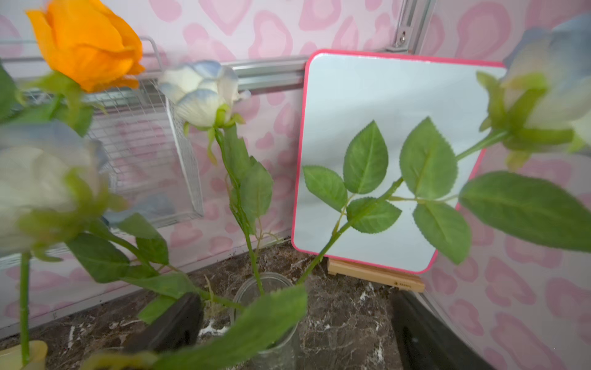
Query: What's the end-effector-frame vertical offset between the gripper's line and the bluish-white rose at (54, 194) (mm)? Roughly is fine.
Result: up by 31 millimeters
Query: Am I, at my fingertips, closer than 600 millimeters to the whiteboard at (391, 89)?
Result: yes
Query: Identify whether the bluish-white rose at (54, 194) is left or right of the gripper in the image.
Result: left
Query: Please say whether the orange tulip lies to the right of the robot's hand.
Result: no
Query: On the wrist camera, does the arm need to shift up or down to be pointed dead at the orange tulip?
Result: up
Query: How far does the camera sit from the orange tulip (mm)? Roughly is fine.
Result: 141 millimeters
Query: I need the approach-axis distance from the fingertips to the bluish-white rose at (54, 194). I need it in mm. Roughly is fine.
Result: 39 millimeters
